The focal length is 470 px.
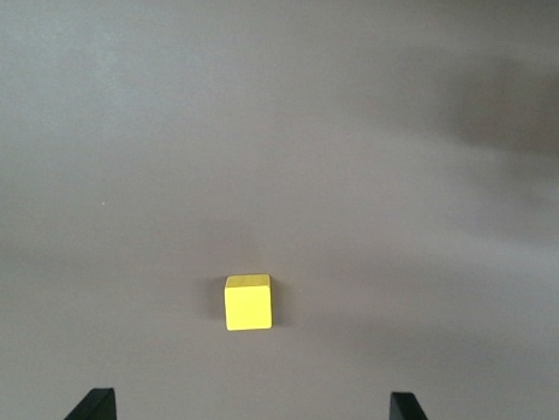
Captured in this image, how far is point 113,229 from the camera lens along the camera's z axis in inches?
21.36

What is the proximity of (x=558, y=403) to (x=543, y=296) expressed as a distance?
146 mm

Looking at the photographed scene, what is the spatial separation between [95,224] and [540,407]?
23.32 inches

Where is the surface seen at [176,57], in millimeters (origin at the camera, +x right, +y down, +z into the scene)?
(-112, -166, 516)

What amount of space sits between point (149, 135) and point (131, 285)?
7.00 inches

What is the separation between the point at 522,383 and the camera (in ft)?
1.847

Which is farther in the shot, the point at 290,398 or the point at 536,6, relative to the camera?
the point at 290,398

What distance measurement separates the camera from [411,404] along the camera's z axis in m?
0.130

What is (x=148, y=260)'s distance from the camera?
1.795 feet

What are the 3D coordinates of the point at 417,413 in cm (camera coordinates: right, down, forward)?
(3.9, 5.7, 12.6)

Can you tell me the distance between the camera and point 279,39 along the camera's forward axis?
1.681ft

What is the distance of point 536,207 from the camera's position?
0.534 metres

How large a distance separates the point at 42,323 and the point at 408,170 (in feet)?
1.546

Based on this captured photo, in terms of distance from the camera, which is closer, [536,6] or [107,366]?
[536,6]

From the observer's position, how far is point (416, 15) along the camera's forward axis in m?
0.507

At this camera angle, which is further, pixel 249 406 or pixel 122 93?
pixel 249 406

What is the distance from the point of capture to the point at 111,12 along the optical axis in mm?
511

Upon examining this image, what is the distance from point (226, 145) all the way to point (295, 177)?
0.279ft

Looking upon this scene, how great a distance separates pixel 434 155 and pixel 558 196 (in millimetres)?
155

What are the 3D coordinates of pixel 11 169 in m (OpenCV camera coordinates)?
(-0.305, -0.046, 0.534)

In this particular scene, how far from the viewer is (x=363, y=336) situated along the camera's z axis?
0.557m
